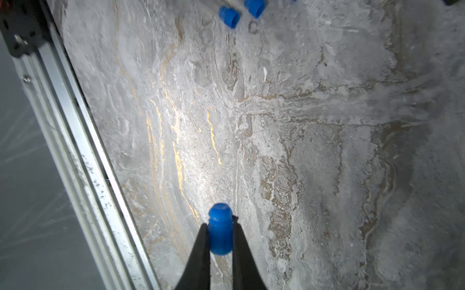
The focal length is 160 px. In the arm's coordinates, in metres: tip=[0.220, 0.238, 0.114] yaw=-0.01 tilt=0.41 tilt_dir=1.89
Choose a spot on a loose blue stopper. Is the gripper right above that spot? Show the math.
Loose blue stopper: at (220, 232)
Spot straight below the gripper: (226, 234)
Offset right in the image ~ -0.002 m
Offset up in the image ~ 0.008 m
Image right, in the arm's axes = (cos(yaw), sin(yaw)) = (cos(-0.01), sin(-0.01)) = (1.000, -0.010)
Image up, in the arm's axes = (-sin(yaw), cos(yaw)) = (0.010, 1.000)
Move = offset right * image right + offset up * image up = -0.002 * (1.000, -0.010) + 0.008 * (0.010, 1.000) = (-0.002, 0.008) m
New position = tip + move = (0.220, 0.238) + (-0.002, 0.008) = (0.218, 0.246) m
Length of the move = sqrt((-0.002)**2 + 0.008**2) = 0.008 m
Lined up (within 0.02 m)? 0.008 < 0.02, so yes
